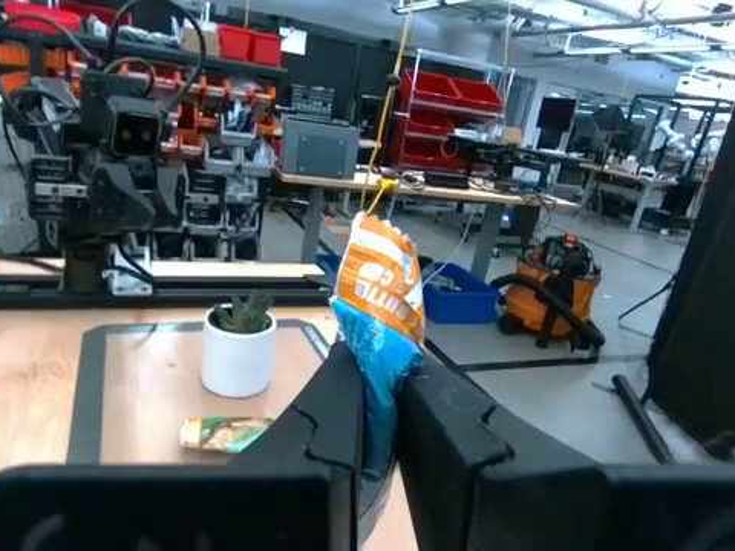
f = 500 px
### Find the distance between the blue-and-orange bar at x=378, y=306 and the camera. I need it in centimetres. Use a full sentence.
As far as I can tell, the blue-and-orange bar at x=378, y=306 is 9 centimeters from the camera.

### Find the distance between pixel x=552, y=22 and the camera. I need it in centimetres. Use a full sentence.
As far as I can tell, pixel x=552, y=22 is 532 centimeters from the camera.

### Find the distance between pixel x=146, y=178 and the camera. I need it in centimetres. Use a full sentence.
As far as I can tell, pixel x=146, y=178 is 46 centimeters from the camera.

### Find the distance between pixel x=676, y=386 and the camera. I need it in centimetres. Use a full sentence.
As far as I can tell, pixel x=676, y=386 is 234 centimeters from the camera.

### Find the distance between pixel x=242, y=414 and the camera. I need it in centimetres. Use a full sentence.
As far as I can tell, pixel x=242, y=414 is 48 centimeters from the camera.

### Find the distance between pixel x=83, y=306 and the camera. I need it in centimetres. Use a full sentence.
As far as I can tell, pixel x=83, y=306 is 61 centimeters from the camera.

